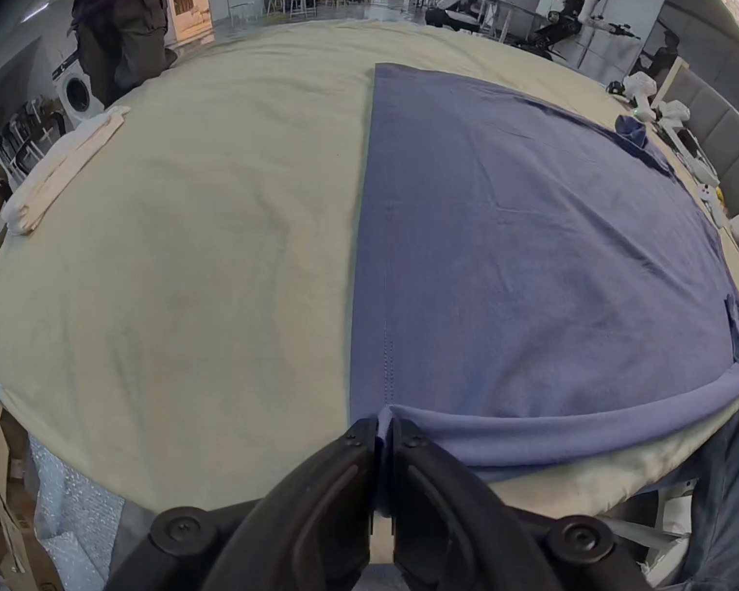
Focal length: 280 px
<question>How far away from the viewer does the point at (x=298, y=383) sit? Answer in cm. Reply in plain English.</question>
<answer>The point at (x=298, y=383) lies at roughly 12.6 cm from the camera.</answer>
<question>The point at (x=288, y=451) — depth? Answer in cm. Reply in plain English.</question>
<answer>The distance between the lens and the point at (x=288, y=451) is 11.3 cm.</answer>
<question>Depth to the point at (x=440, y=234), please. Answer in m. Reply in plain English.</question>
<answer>The point at (x=440, y=234) has a depth from the camera of 0.168 m.</answer>
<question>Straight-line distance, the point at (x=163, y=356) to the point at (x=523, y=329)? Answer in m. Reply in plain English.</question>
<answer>The point at (x=523, y=329) lies at a distance from the point at (x=163, y=356) of about 0.209 m.</answer>
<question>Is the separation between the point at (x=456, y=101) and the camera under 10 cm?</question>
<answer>no</answer>
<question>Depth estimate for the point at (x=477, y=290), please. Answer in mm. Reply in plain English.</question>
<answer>The range from the camera to the point at (x=477, y=290) is 153 mm.</answer>
